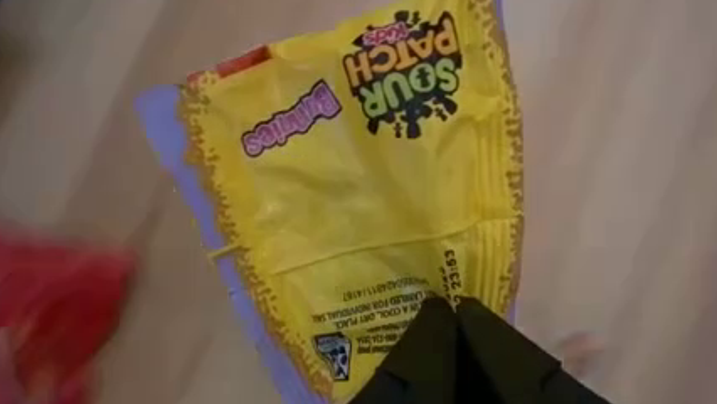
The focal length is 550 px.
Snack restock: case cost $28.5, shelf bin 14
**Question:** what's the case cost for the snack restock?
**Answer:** The case cost is $28.5.

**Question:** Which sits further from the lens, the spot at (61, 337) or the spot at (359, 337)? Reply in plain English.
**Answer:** I think the spot at (61, 337).

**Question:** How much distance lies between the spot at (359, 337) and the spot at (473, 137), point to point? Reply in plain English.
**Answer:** Around 0.05 m.

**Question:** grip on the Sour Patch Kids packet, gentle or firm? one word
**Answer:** Gentle

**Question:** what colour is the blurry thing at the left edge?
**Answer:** It's red.

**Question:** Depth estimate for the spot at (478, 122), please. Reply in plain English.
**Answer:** The spot at (478, 122) sits about 0.10 m away.

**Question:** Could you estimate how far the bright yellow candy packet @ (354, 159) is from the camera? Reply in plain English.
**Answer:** 0.11 m, roughly.

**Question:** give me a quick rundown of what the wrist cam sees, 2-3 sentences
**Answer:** A Sour Patch Kids Bunnies packet is lying on a pale surface and looks upside down from this view. The dark gripper comes in at the bottom edge and covers part of the packet. There's also a blurry object at the left edge that I can't identify.

